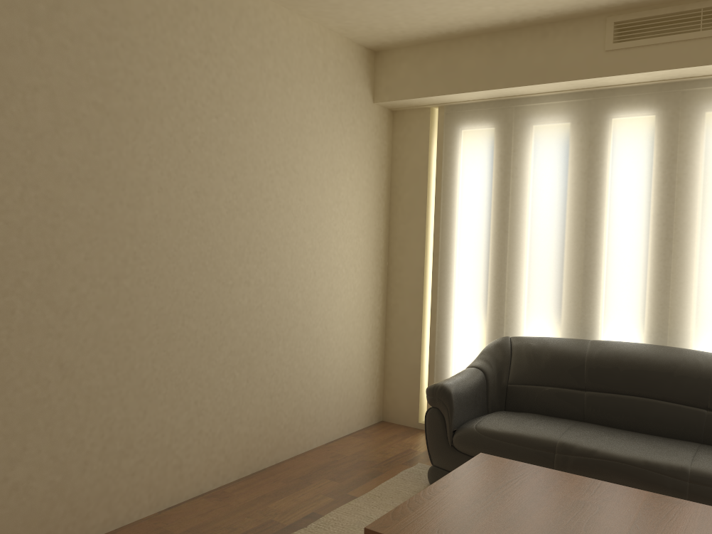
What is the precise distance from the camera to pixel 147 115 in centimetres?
325

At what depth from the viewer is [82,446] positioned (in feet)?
9.99

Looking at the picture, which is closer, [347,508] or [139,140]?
[139,140]

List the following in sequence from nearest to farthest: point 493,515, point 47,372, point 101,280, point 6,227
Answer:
1. point 493,515
2. point 6,227
3. point 47,372
4. point 101,280

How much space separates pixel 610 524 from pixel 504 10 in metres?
3.06

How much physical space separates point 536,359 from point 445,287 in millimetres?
1043

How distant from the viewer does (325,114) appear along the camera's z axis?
14.7ft

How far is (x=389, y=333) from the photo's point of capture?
17.3ft

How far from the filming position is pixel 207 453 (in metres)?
3.71

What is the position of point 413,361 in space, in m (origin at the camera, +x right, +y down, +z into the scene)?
(0.47, 0.77, 5.16)

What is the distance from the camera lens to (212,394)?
147 inches

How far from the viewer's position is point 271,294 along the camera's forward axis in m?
4.10

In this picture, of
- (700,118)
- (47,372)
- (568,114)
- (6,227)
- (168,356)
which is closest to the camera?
(6,227)

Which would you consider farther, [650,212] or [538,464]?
[650,212]

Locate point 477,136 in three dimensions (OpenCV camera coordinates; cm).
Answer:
(93, -99, 479)

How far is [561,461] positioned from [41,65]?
323 cm

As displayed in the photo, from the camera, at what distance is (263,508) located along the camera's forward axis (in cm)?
353

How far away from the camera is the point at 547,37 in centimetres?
419

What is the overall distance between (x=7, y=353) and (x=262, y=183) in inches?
70.7

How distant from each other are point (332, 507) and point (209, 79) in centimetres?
252

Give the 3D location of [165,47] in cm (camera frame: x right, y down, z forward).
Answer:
(-101, -116, 332)

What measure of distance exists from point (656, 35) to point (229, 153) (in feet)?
8.76
